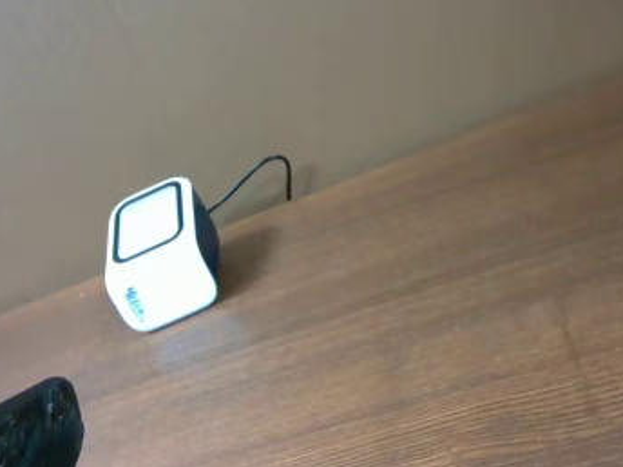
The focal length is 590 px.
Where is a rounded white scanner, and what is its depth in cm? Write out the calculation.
Location: (162, 230)
Endpoints: (105, 277), (216, 231)
Apparent size = sqrt((216 - 105)^2 + (277 - 231)^2) = 120 px
True size ≈ 10.3 cm
Distance = focal length * true size / apparent size = 590 * 10.3 / 120 = 50.6 cm
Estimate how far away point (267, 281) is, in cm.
52.1
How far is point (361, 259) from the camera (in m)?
0.489
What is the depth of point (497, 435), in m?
0.294
